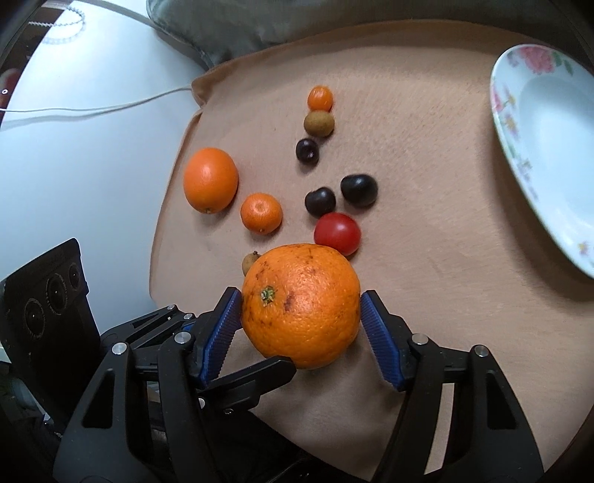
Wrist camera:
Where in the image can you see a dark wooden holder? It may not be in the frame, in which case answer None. None
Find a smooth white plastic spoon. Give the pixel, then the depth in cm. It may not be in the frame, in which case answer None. None
For my depth test, please say which of the point at (182, 254) and the point at (412, 212) is the farther object. Use a full sentence. From the camera's viewpoint, the farther of the point at (182, 254) and the point at (412, 212) is the point at (182, 254).
Locate a big orange and estimate the distance from the camera (cm). It may not be in the frame, in which case answer None. (301, 305), 10.1 centimeters
